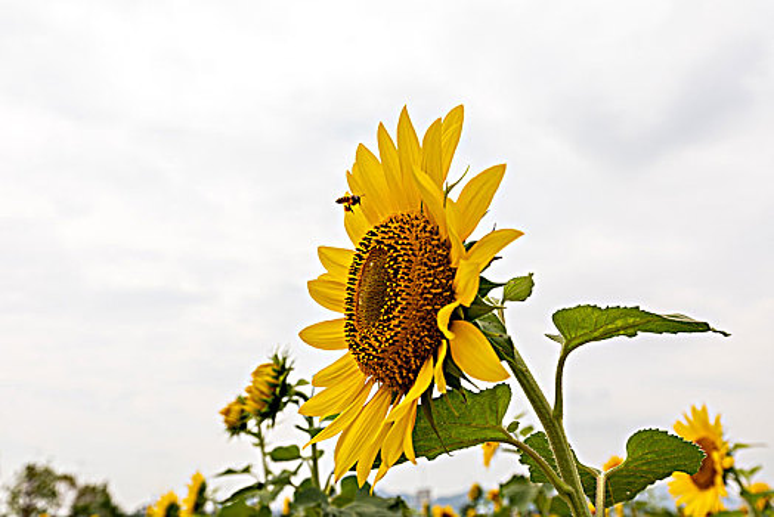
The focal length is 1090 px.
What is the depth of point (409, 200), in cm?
61.0
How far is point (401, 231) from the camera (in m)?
0.608
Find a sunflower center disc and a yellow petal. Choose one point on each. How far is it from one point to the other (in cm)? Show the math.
Sunflower center disc: pixel (398, 299), depth ≈ 58.9 cm
Yellow petal: pixel (361, 432), depth ≈ 59.6 cm
Offset in the image plane ≈ 7.6 cm
Depth offset = 59.6 - 58.9 = 0.7 cm
Distance = sqrt(offset in the image plane^2 + depth offset^2) = sqrt(7.6^2 + 0.7^2) = 7.6 cm
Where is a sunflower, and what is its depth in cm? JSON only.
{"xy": [401, 293], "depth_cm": 58.8}
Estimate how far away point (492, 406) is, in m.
0.572
